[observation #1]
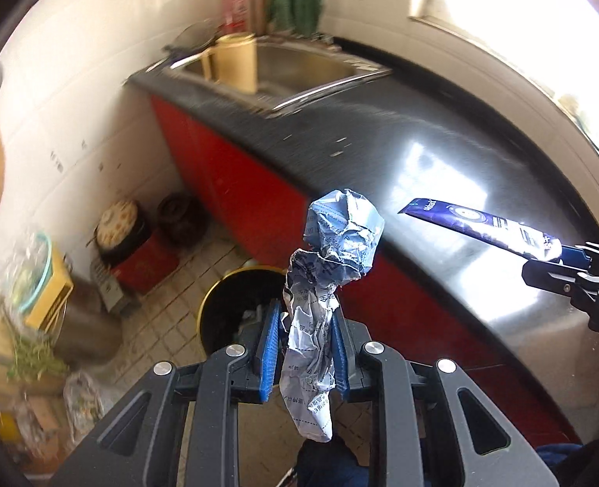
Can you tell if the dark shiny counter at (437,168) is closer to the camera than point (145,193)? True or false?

true

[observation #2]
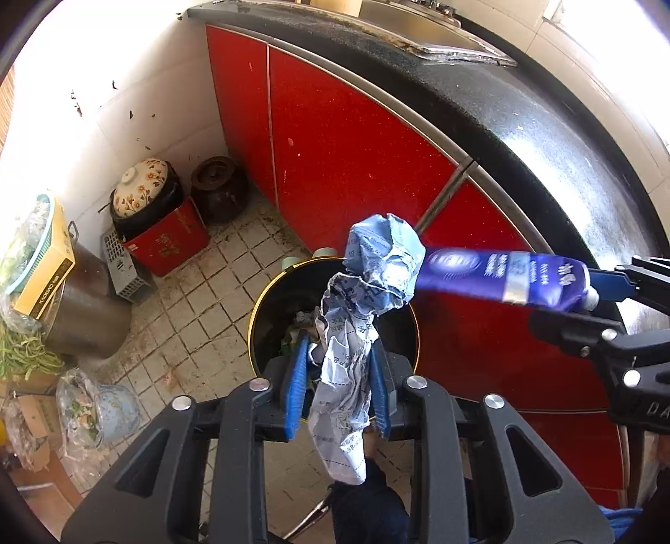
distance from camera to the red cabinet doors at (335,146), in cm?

37.3

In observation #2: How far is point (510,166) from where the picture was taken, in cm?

14.7

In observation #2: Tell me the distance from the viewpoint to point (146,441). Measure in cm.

4.3

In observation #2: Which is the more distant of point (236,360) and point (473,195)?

point (236,360)

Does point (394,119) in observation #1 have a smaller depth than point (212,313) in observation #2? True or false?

true

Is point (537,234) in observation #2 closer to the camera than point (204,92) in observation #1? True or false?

true

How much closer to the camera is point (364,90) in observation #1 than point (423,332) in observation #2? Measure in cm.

13.2

